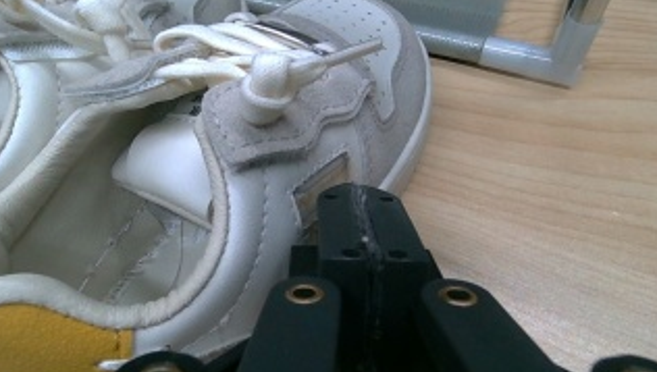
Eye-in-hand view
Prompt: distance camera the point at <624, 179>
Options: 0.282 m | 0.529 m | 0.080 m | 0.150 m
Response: 0.150 m

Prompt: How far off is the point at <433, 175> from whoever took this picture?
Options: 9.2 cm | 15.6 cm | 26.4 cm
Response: 15.6 cm

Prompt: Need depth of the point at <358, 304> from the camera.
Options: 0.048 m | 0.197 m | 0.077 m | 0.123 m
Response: 0.077 m

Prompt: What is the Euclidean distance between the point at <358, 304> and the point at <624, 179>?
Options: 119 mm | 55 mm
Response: 119 mm

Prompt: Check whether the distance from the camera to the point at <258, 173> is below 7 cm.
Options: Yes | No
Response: No

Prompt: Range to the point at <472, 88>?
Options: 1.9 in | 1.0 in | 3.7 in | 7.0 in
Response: 7.0 in

